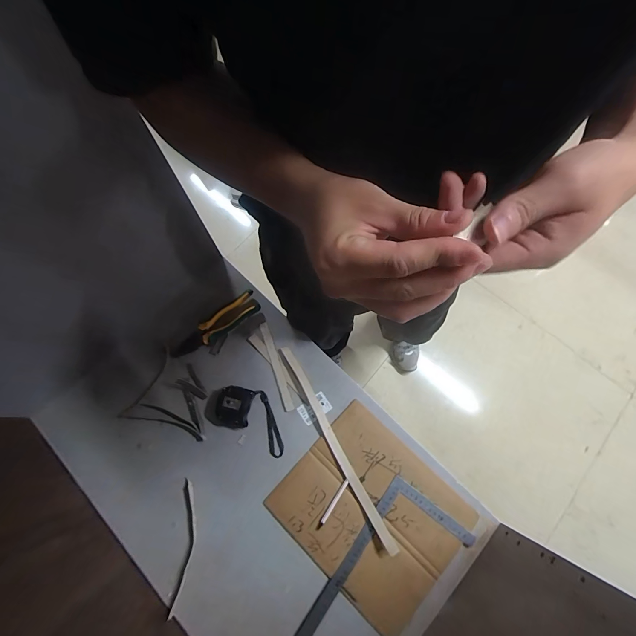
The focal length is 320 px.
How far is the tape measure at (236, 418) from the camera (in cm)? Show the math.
Edge pixels: (213, 407), (284, 448)
True span across the line of sight ≈ 15.6 cm
Span in pixels = √((284 - 213)² + (448 - 407)²) = 82 px
Depth = focal length × true span / span in pixels = 320 × 15.6 / 82 = 60.9 cm
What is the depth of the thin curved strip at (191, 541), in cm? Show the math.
Edge pixels: (189, 479), (170, 620)
True span across the line of sight ≈ 24.5 cm
Span in pixels = √((189 - 170)² + (620 - 479)²) = 142 px
Depth = focal length × true span / span in pixels = 320 × 24.5 / 142 = 55.2 cm
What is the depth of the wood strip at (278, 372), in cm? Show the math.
Edge pixels: (262, 323), (291, 411)
True span across the line of sight ≈ 18.9 cm
Span in pixels = √((291 - 262)² + (411 - 323)²) = 93 px
Depth = focal length × true span / span in pixels = 320 × 18.9 / 93 = 65.0 cm
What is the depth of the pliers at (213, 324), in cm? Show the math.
Edge pixels: (173, 357), (254, 298)
True span across the line of sight ≈ 20.7 cm
Span in pixels = √((254 - 173)² + (357 - 298)²) = 100 px
Depth = focal length × true span / span in pixels = 320 × 20.7 / 100 = 66.2 cm
